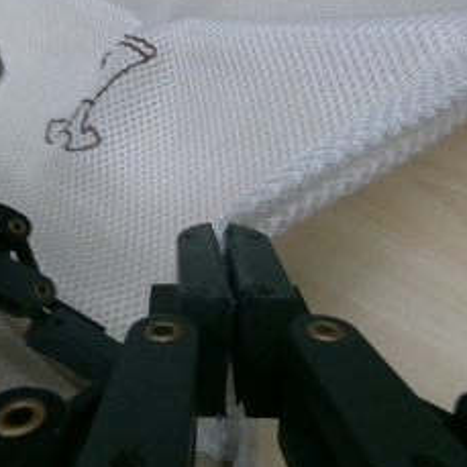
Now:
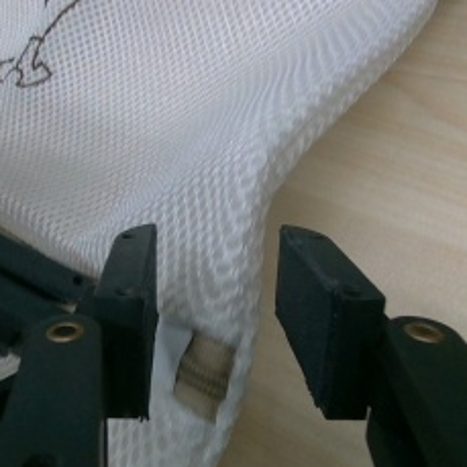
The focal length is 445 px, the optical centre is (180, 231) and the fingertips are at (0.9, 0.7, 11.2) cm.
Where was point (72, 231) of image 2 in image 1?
[111, 320]
